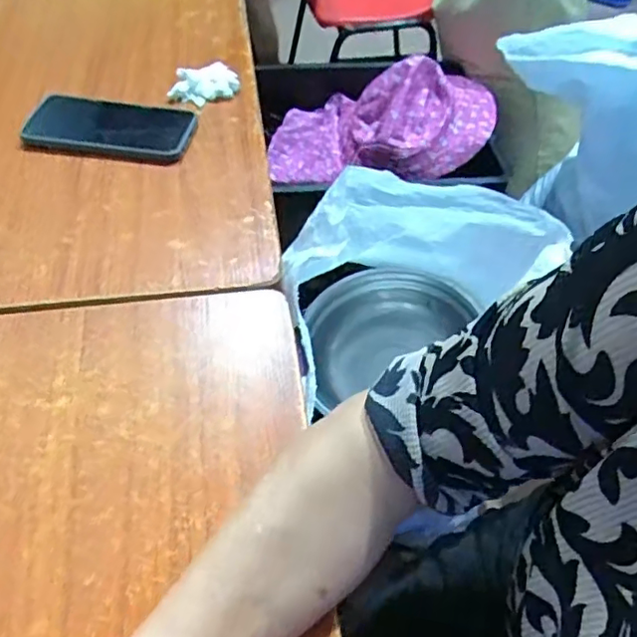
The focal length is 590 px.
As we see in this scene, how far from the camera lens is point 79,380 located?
1.398 ft

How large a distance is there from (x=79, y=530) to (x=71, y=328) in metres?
0.158

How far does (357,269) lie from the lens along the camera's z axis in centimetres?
69.6

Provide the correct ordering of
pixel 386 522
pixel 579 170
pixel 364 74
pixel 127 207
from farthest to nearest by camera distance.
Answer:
pixel 364 74
pixel 579 170
pixel 127 207
pixel 386 522

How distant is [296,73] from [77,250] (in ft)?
3.009

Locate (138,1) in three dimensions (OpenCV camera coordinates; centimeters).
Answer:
(-26.4, -46.6, 87.4)

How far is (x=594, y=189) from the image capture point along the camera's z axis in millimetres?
1157

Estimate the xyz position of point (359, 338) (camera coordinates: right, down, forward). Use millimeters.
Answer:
(47, 23, 681)

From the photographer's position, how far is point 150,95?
2.226ft

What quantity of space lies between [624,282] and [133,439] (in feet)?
1.029

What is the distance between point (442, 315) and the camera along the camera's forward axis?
2.215 feet

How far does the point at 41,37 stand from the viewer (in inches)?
30.36

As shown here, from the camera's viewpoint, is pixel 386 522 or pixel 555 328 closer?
pixel 555 328

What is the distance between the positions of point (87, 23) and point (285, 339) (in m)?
0.604

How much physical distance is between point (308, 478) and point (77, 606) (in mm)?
149

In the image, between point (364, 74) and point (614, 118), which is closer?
point (614, 118)

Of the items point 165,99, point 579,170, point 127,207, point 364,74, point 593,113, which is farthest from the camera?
point 364,74

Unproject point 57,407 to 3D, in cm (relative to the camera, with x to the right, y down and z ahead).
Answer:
(-18.2, 6.2, 41.3)

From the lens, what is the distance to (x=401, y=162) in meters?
1.114

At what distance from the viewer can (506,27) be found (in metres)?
1.412

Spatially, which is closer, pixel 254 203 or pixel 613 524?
pixel 613 524

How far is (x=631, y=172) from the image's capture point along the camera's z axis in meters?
1.123

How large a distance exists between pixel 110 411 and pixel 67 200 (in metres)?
0.237
